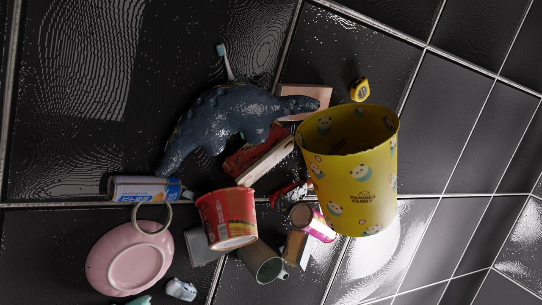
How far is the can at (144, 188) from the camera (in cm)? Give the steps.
Opposite edges: (106, 188), (181, 188)
Physical size ≈ 14.9 cm
Apparent size = 181 - 106 = 75 px
Focal length ≈ 390 px
Depth = focal length · physical size / apparent size = 390 · 14.9 / 75 = 77.5 cm
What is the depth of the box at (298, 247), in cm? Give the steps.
Opposite edges: (303, 232), (292, 266)
Physical size ≈ 9.8 cm
Apparent size = √((303 - 292)² + (266 - 232)²) = 36 px
Depth = focal length · physical size / apparent size = 390 · 9.8 / 36 = 106.2 cm
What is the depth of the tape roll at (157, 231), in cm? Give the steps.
Opposite edges: (131, 217), (172, 217)
Physical size ≈ 8.7 cm
Apparent size = 172 - 131 = 41 px
Depth = focal length · physical size / apparent size = 390 · 8.7 / 41 = 82.8 cm
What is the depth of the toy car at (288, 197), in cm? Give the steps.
Opposite edges: (271, 207), (306, 182)
Physical size ≈ 11.4 cm
Apparent size = √((306 - 271)² + (207 - 182)²) = 43 px
Depth = focal length · physical size / apparent size = 390 · 11.4 / 43 = 103.4 cm
